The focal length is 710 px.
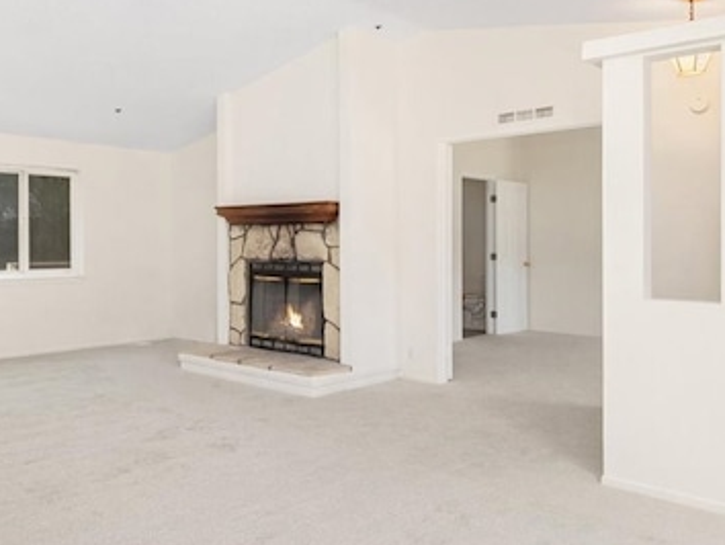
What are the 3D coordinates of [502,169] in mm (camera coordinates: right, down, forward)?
(1800, -1344, 9299)

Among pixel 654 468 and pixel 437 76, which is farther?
pixel 437 76

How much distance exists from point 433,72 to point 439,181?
0.94 meters

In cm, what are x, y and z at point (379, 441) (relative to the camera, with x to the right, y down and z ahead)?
(10, 102, 434)

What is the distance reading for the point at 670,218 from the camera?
5.50 meters

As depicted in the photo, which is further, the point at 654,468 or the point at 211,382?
the point at 211,382

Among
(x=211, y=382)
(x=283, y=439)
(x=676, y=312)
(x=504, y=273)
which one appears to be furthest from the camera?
(x=504, y=273)

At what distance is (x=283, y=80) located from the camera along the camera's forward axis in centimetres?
670

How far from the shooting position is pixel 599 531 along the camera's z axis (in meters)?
3.02

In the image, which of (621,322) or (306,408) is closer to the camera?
(621,322)

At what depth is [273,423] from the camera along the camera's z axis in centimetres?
474

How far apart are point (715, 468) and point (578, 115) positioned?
112 inches

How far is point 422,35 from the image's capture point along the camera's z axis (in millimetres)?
6204

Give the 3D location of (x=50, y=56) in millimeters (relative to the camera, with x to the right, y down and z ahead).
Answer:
(-2580, -1783, 5694)

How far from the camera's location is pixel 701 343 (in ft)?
10.9

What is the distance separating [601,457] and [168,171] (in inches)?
260

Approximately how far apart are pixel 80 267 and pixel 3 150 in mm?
1559

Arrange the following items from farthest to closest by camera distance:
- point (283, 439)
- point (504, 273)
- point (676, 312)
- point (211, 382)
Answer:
point (504, 273) → point (211, 382) → point (283, 439) → point (676, 312)

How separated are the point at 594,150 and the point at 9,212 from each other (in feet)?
23.1

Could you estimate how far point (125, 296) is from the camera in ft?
28.0

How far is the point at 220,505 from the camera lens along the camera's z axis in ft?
10.7

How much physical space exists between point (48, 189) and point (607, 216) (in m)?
6.44

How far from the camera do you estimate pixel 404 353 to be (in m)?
6.43
